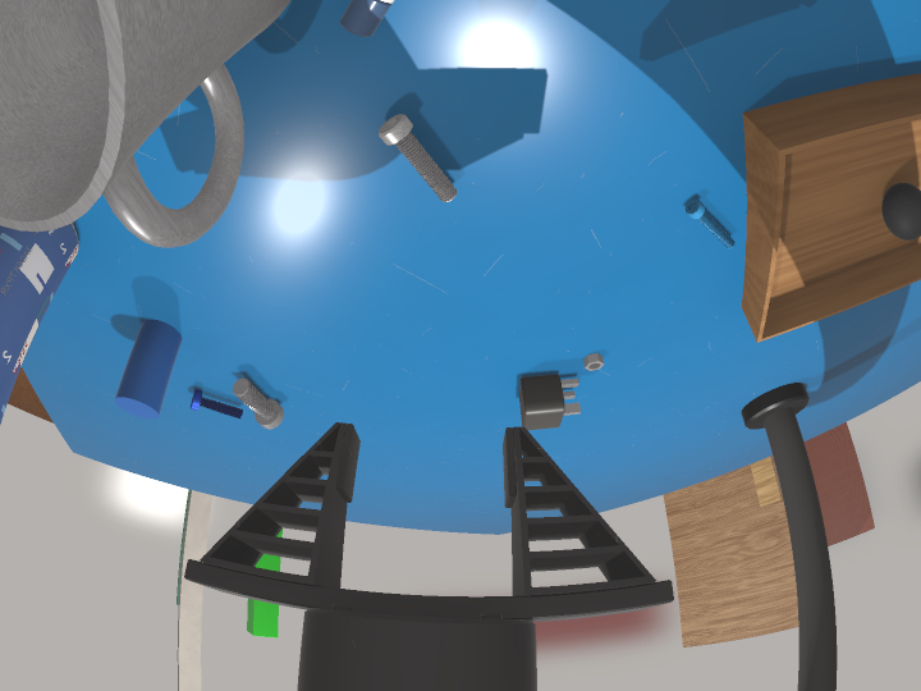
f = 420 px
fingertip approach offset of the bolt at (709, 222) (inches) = 4.0
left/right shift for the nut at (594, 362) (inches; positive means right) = +4.1
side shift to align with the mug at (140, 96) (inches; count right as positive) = -1.5
